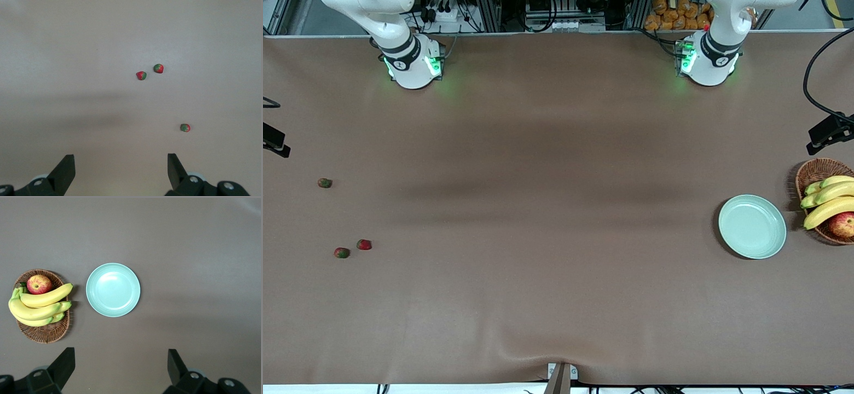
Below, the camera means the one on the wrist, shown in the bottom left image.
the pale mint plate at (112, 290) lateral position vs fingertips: 6.2 centimetres left
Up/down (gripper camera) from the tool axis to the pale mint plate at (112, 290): up
